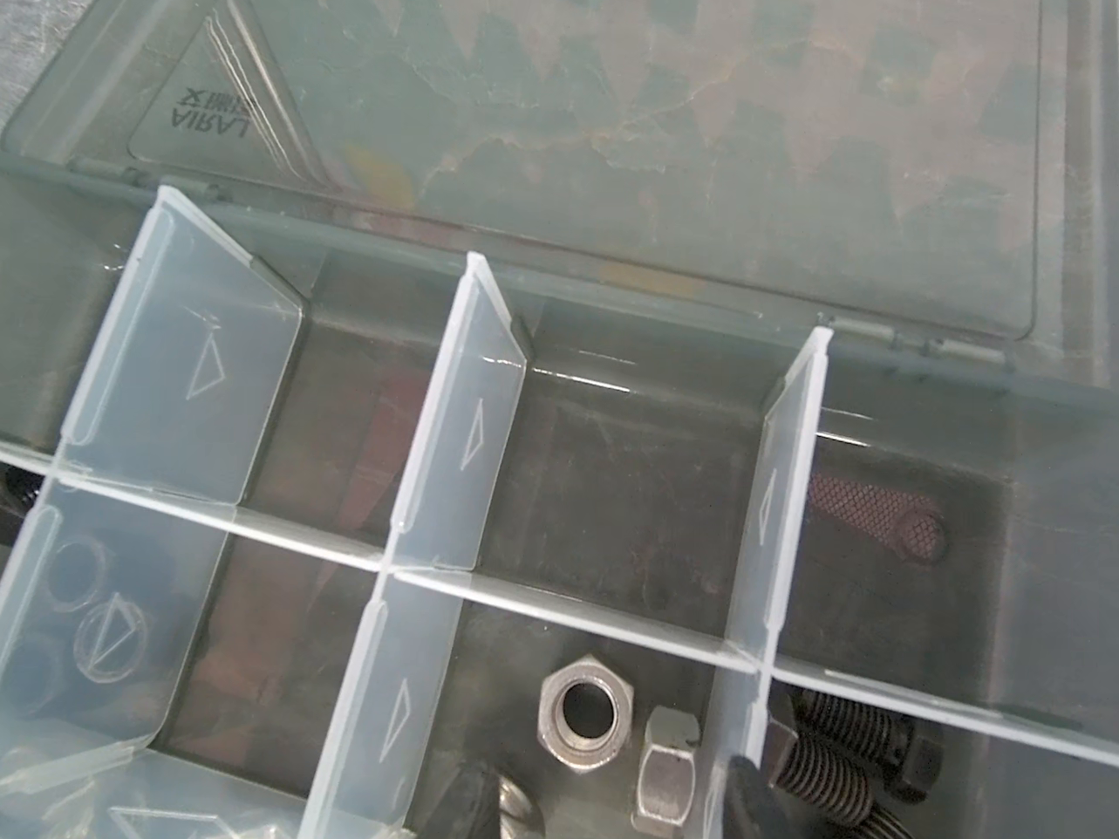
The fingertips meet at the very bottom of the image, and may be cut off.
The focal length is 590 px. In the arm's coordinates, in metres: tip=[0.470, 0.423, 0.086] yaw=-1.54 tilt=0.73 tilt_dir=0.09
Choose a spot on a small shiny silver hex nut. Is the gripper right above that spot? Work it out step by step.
Small shiny silver hex nut: pixel (522, 820)
Going straight down, the gripper lands at: (615, 746)
Offset right in the picture ≈ -0.024 m
Offset up in the picture ≈ -0.017 m
Picture right, in the arm's axes = (cos(yaw), sin(yaw)) = (cos(-1.54), sin(-1.54)) = (0.031, -1.000)
Picture up, in the arm's axes = (-sin(yaw), cos(yaw)) = (1.000, 0.031)
Move = offset right × picture right + offset up × picture up = -0.024 × (0.031, -1.000) + (-0.017) × (1.000, 0.031) = (-0.018, 0.023) m
Target = tip + move = (0.470, 0.423) + (-0.018, 0.023) = (0.452, 0.446) m
Length of the move = √((-0.018)² + 0.023²) = 0.029 m
Lined up (within 0.02 m)? 0.029 ≥ 0.02, so no
